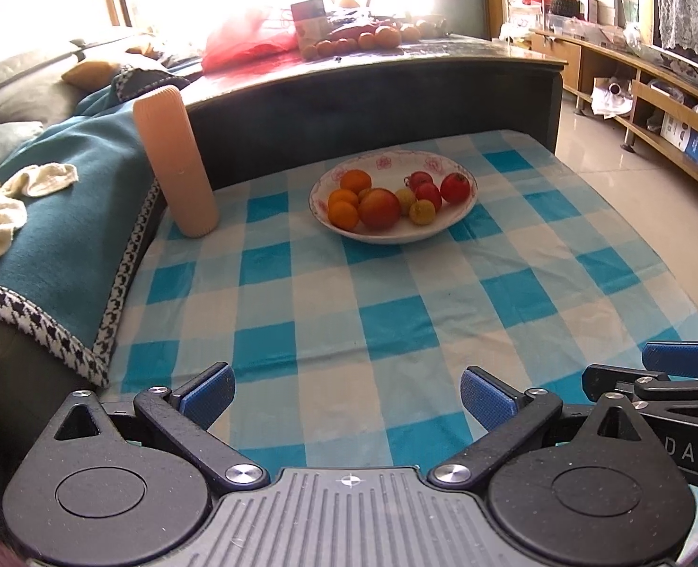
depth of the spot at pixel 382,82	0.425 metres
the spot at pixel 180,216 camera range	0.394 metres
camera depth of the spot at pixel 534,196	0.385 metres
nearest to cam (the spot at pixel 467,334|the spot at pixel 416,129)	the spot at pixel 467,334
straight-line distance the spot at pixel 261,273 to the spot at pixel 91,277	0.181 metres
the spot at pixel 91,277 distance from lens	0.283 metres
